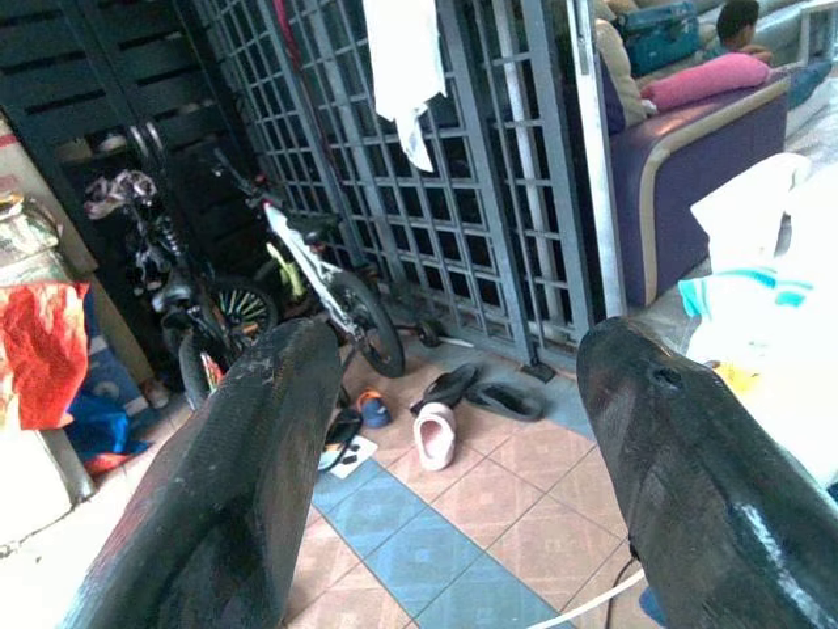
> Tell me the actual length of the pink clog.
0.17m
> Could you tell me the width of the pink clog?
0.10m
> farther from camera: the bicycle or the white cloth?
the bicycle
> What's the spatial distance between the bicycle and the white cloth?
0.79m
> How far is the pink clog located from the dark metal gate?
0.70m
